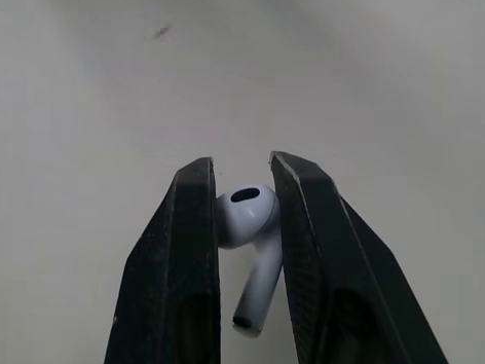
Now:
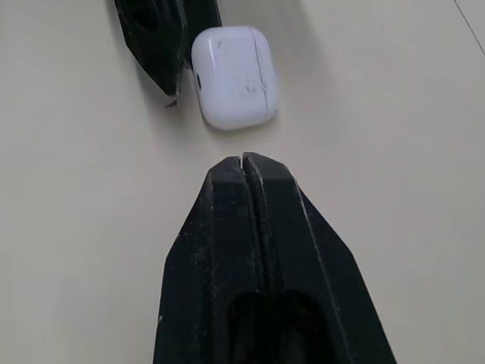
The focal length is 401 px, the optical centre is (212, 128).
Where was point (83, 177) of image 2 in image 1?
[58, 134]
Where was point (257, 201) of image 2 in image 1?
on the gripper
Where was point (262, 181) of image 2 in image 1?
on the gripper
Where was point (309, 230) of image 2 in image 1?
on the gripper
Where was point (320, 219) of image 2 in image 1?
on the gripper
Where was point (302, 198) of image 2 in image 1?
on the gripper
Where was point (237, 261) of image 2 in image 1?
on the gripper
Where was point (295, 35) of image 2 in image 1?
out of view
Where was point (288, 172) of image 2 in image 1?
on the gripper
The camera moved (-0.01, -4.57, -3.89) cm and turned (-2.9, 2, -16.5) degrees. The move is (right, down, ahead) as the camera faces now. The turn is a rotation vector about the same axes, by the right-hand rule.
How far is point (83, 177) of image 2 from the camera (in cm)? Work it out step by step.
Match in image 1: (58, 134)
Lens distortion: small
Without the rotation = (58, 134) rotated by (2.9, -2, 16.5) degrees = (49, 67)
Disparity in y = 67 - 177 = -110 px
Pixels from centre = 67 - 128 = -61 px
Depth = (focal length * move down - pixels from centre * move ahead) / disparity = (401 * (-4.57) - (-61) * (-3.89)) / (-110) = (-1832.57 - 237.29) / (-110) = -2069.86 / (-110) = 18.8 cm
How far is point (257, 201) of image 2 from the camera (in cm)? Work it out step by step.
Match in image 1: it moves with the camera, so can't triangulate
Estimated depth ≈ 7.3 cm
